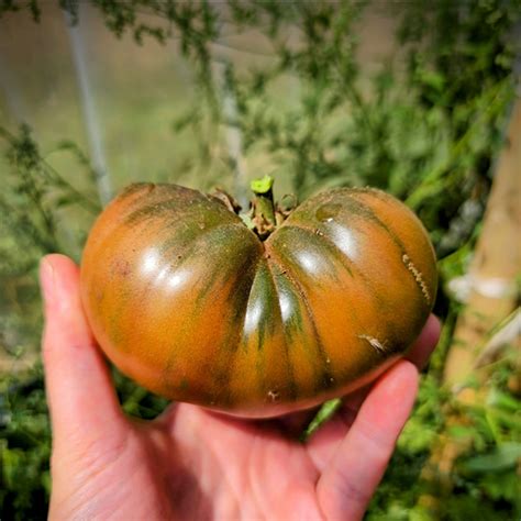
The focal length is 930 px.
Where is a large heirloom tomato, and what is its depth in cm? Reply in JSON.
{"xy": [256, 296], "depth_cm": 29.9}
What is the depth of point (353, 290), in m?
0.294
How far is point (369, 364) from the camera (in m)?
0.301
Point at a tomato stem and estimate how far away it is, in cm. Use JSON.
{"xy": [263, 207], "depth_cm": 31.7}
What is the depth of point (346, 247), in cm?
30.0
